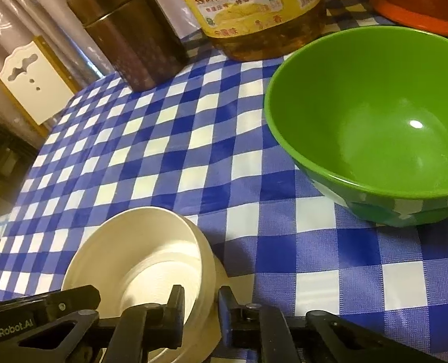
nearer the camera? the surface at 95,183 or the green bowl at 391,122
green bowl at 391,122

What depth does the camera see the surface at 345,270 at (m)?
0.16

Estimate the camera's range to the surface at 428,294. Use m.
0.13

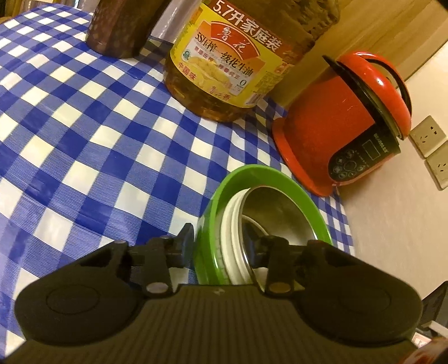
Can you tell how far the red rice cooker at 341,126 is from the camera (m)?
0.28

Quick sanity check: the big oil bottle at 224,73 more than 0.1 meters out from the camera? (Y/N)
Y.

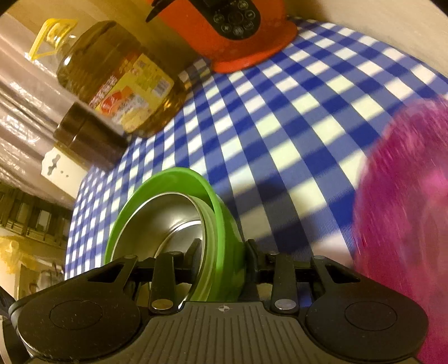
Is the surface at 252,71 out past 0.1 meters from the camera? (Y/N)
Y.

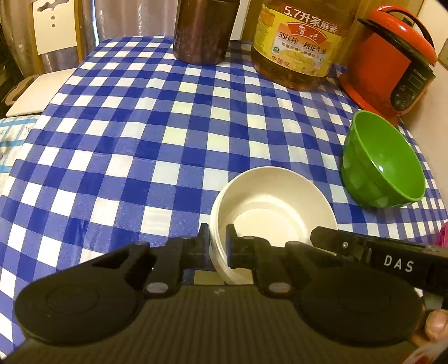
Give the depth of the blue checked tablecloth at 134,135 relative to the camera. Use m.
0.24

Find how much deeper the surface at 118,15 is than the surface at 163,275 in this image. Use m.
0.84

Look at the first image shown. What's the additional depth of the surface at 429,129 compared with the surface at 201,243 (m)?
0.03

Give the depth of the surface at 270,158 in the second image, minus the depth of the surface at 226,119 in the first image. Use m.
0.05

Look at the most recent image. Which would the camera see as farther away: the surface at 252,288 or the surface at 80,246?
surface at 80,246

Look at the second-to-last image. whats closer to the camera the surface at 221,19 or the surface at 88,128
surface at 221,19

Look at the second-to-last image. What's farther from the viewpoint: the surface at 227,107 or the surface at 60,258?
surface at 60,258

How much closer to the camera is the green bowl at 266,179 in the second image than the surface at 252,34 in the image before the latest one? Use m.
0.08

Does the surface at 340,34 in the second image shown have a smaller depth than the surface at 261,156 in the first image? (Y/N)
N.

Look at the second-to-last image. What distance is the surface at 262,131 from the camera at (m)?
0.24

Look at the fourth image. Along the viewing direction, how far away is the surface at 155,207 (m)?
0.20

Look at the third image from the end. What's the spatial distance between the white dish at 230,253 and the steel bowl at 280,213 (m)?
0.09

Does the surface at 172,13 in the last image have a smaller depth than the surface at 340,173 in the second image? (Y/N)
N.

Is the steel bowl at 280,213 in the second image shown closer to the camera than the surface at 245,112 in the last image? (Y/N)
Y.

